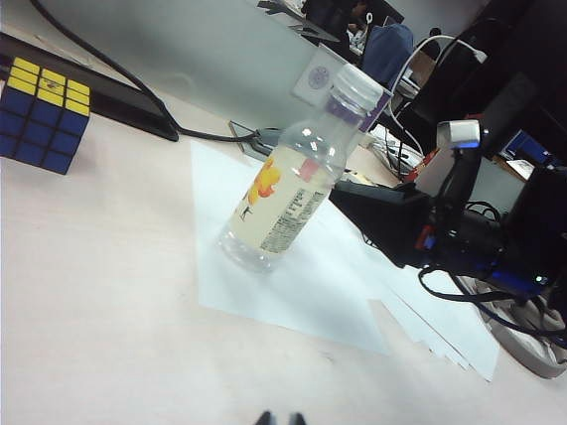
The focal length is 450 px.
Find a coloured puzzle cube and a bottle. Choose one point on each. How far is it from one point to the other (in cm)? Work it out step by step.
Coloured puzzle cube: at (45, 106), depth ≈ 33.6 cm
Bottle: at (299, 174), depth ≈ 38.2 cm
Offset in the image plane ≈ 19.1 cm
Depth offset = 38.2 - 33.6 = 4.6 cm
Distance = √(offset in the image plane² + depth offset²) = √(19.1² + 4.6²) = 19.6 cm
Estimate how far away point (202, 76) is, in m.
0.67
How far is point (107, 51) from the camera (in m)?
0.59
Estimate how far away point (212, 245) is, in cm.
42.5
